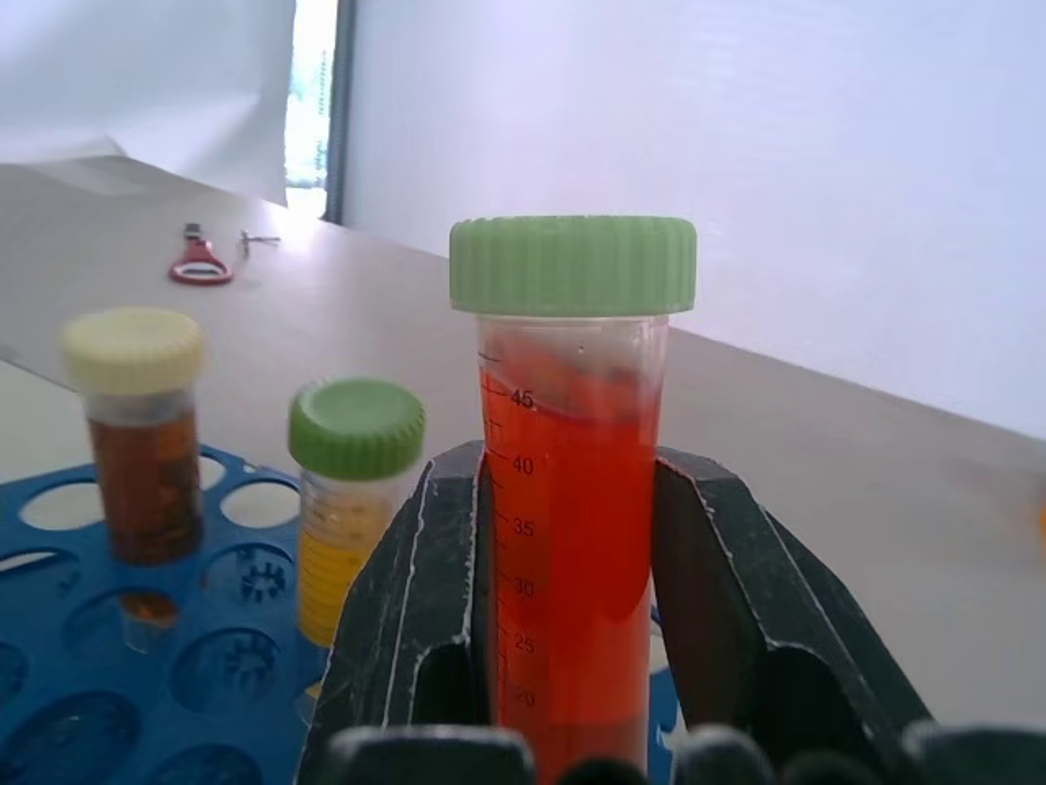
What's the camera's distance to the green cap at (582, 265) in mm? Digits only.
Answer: 75
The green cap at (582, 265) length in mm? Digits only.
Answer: 31
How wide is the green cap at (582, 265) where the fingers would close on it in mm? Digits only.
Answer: 11
